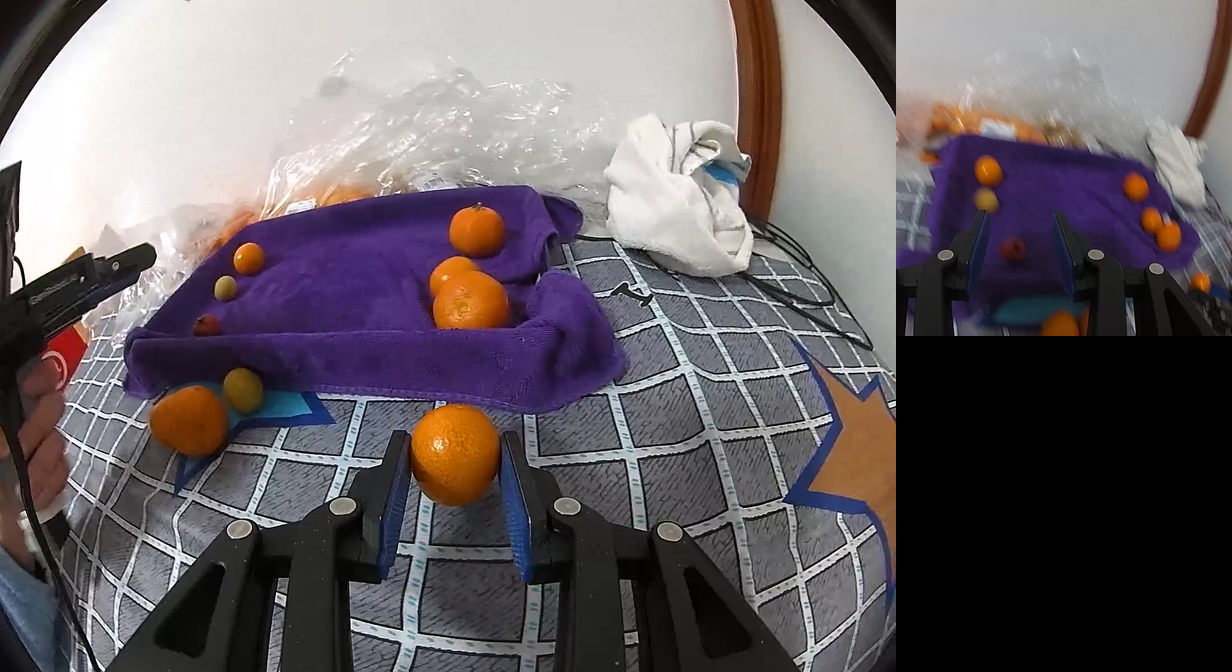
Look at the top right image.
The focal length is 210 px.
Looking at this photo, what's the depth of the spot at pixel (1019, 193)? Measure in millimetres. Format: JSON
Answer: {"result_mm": 256}
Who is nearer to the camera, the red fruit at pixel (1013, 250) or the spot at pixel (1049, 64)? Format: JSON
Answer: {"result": "red fruit at pixel (1013, 250)"}
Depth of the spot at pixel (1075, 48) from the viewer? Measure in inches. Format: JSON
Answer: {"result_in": 15.1}
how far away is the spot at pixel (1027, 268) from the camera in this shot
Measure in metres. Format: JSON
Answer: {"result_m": 0.178}
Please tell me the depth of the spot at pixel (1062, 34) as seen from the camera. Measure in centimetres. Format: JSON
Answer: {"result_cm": 36.0}
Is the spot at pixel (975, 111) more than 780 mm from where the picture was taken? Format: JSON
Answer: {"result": false}
